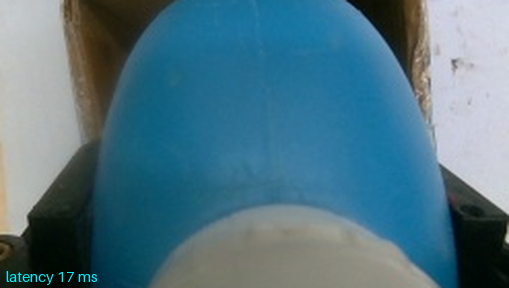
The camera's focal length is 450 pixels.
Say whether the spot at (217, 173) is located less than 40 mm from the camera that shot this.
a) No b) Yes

a

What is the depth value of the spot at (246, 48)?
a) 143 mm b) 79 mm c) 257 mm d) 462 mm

b

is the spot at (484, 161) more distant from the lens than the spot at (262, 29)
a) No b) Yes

b

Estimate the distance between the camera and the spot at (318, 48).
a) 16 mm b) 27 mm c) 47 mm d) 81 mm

d

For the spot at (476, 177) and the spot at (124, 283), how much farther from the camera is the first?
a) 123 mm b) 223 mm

b

